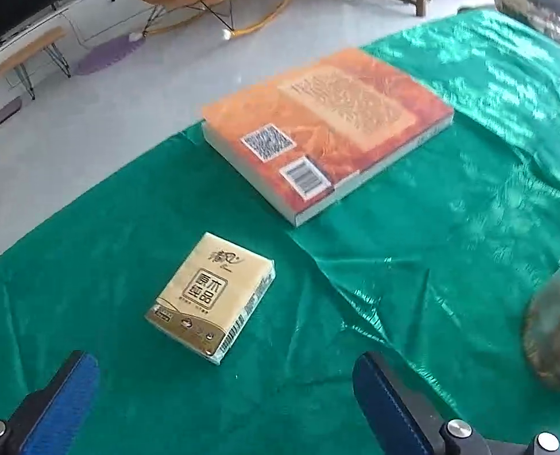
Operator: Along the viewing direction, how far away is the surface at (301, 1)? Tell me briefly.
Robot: 1.903 metres or so.
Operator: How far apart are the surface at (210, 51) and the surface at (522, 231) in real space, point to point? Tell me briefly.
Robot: 1.697 metres or so.
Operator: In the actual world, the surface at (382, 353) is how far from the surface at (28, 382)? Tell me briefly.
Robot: Close to 0.254 metres.
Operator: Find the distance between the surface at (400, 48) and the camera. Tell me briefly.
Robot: Its depth is about 0.408 metres.
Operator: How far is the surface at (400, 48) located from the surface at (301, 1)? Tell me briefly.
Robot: Roughly 1.908 metres in a straight line.
